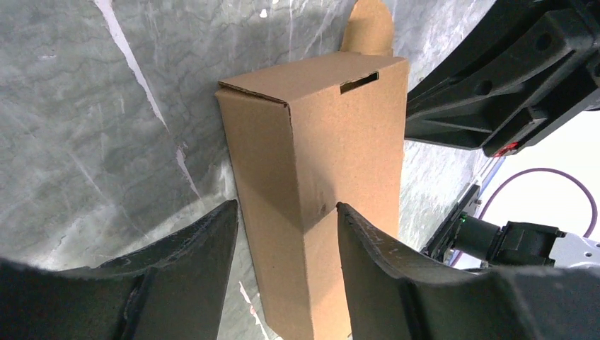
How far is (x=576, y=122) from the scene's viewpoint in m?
0.567

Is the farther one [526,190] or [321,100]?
[526,190]

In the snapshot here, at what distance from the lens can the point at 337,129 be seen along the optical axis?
0.140 m

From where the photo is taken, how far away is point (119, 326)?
57 mm

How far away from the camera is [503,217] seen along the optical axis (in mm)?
772

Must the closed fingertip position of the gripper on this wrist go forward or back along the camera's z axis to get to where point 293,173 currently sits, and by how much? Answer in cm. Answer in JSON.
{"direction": "back", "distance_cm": 1.9}

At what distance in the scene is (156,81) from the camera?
5.02 inches

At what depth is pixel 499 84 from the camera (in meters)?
0.162

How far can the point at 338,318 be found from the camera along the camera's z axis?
19.4 cm

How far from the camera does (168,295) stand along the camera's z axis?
0.072 m

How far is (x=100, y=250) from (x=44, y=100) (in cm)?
6.4

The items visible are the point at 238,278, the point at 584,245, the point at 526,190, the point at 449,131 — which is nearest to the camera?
the point at 238,278

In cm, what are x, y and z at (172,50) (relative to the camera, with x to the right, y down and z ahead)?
(-5.4, -5.1, 12.8)

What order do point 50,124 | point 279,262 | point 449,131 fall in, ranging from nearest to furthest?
point 50,124
point 279,262
point 449,131

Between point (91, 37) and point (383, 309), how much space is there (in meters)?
0.129

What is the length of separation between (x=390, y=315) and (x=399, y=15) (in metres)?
0.241

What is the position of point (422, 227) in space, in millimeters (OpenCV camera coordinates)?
(174, 78, 428)

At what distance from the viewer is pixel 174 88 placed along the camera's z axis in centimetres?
13.4

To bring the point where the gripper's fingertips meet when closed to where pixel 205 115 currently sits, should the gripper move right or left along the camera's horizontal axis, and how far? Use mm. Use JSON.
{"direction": "left", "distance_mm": 39}

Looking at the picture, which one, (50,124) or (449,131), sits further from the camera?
(449,131)

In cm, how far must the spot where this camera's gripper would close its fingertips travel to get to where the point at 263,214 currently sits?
1.9

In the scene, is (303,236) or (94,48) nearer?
(94,48)

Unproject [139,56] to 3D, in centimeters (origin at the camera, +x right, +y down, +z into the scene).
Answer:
(-6.3, -4.6, 12.0)

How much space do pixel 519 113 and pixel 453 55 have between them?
0.172 ft

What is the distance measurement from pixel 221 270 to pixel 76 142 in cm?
7.3

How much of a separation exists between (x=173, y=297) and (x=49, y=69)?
8.9cm

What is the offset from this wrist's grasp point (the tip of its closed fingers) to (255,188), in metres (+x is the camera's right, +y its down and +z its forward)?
(-0.016, -0.009, 0.007)
